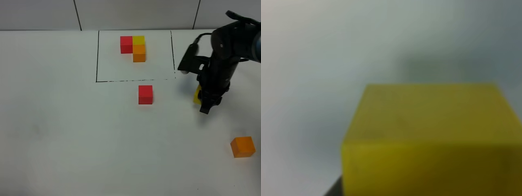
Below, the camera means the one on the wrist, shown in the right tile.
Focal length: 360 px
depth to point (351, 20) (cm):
14.3
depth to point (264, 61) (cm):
14.9
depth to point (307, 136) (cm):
16.3
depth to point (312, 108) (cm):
15.7
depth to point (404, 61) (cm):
15.0
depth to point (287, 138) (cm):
16.3
